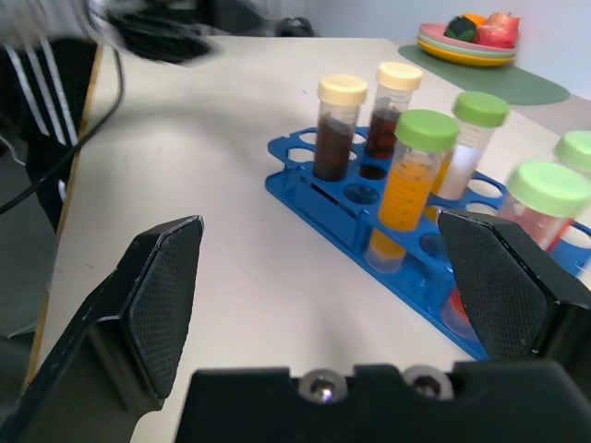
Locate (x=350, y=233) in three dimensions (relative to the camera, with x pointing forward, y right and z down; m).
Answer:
(0.263, 0.041, 0.011)

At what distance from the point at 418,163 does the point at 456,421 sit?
17.8 cm

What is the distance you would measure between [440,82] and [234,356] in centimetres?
61.5

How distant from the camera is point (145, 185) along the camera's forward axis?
12.97 inches

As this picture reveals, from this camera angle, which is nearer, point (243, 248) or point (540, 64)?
point (243, 248)

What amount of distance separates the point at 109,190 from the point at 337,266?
0.688 feet

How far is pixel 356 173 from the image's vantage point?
287 mm

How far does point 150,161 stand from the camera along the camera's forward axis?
360 mm

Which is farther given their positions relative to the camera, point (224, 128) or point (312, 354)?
point (224, 128)

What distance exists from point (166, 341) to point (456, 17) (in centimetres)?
85.5

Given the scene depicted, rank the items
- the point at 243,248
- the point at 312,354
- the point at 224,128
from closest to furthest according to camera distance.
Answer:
the point at 312,354 < the point at 243,248 < the point at 224,128

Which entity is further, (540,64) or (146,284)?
(540,64)

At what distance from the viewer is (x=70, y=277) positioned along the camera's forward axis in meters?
0.246

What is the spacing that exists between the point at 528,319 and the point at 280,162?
0.323 metres

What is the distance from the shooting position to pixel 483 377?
0.048 meters

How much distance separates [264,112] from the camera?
467 mm

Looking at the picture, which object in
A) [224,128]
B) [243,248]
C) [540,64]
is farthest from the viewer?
[540,64]

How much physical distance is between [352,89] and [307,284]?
0.135 meters

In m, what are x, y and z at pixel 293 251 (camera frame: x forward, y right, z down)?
(0.283, 0.000, 0.025)

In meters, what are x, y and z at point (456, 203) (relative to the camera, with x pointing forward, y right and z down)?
(0.265, 0.119, -0.011)

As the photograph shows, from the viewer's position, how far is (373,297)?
10.05 inches

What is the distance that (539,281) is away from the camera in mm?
65

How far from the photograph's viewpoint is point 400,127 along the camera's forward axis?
0.204 metres
